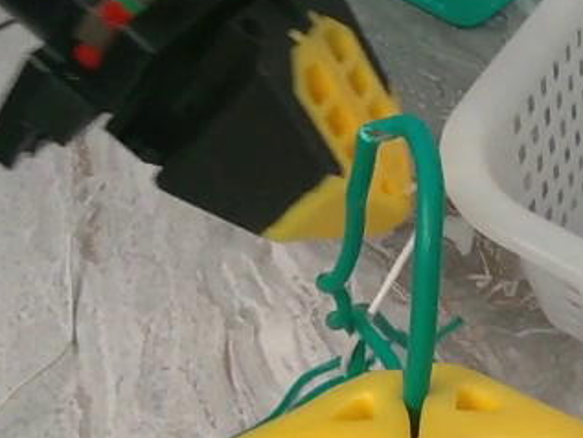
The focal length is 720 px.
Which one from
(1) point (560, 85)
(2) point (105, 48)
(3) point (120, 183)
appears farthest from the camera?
(3) point (120, 183)

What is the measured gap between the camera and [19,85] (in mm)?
171

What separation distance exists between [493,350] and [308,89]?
0.482ft

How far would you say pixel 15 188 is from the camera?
377 mm

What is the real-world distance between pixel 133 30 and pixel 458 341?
0.190m

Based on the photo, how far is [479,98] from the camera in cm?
22.3

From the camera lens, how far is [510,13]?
0.405 meters

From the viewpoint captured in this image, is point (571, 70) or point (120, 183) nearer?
point (571, 70)

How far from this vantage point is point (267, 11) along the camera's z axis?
0.602 ft

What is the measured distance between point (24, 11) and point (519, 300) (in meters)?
0.213

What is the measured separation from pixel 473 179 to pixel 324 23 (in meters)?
0.062

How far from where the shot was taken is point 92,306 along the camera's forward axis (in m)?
0.328

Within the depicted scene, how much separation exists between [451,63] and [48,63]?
26.8 centimetres

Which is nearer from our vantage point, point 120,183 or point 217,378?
point 217,378

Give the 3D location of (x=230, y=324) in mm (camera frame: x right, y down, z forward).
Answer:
(-24, 43, 311)

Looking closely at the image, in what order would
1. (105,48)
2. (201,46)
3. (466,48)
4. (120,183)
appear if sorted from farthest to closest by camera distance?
(466,48)
(120,183)
(201,46)
(105,48)

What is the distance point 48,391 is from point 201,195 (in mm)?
142

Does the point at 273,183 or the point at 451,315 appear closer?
the point at 273,183

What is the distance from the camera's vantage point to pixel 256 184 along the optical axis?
0.195m

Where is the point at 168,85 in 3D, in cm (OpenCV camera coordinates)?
(-3.2, -3.5, 19.1)

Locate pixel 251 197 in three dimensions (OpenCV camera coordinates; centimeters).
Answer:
(-1.0, -0.6, 19.9)

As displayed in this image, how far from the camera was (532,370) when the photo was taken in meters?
0.277

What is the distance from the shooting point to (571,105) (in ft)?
0.871
